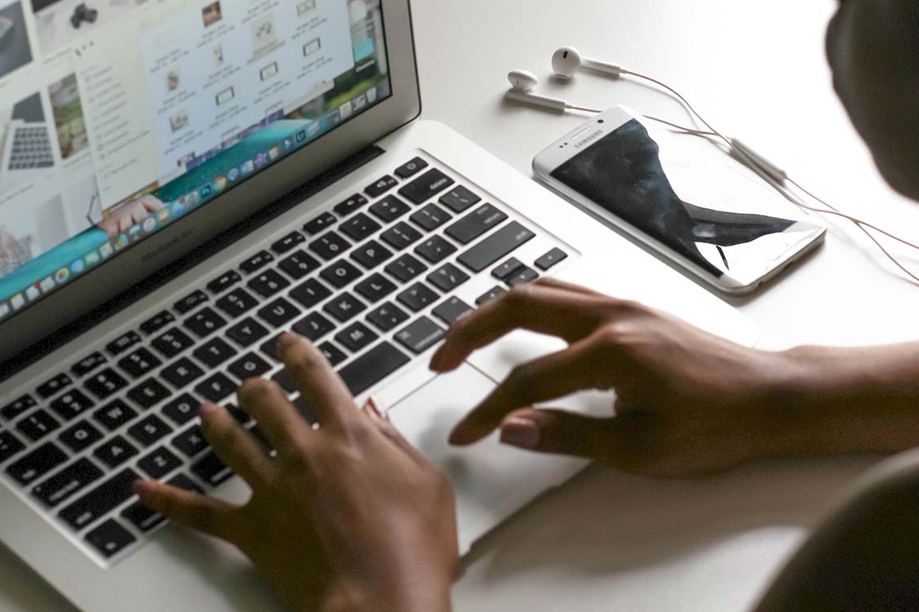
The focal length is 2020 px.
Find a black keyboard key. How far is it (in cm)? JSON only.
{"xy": [100, 500], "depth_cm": 82.5}
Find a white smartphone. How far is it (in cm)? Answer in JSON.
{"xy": [678, 202], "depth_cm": 97.1}
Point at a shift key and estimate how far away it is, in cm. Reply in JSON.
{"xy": [496, 246], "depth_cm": 93.5}
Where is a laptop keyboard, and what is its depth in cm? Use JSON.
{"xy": [234, 331], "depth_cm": 89.3}
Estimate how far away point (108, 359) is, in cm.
87.9
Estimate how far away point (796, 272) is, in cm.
94.2
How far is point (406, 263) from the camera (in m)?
0.924
